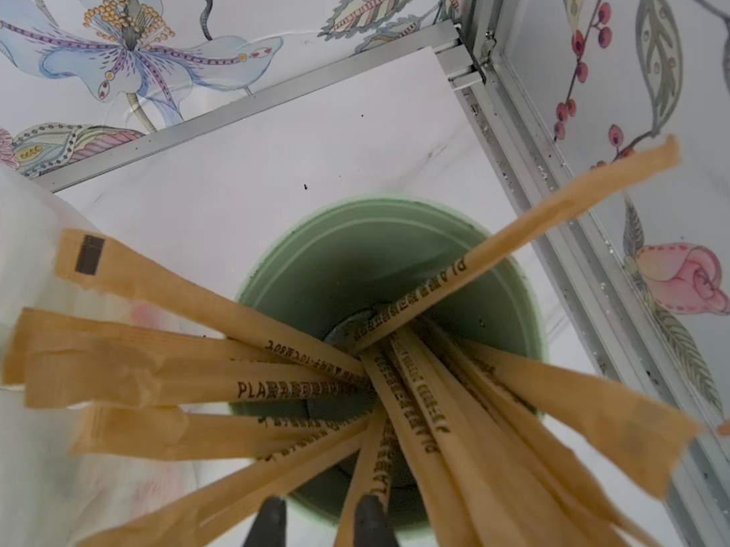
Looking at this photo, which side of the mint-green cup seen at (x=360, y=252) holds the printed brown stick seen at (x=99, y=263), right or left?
Left.
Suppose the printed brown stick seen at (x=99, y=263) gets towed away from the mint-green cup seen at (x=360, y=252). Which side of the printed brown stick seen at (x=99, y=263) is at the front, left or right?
Left.
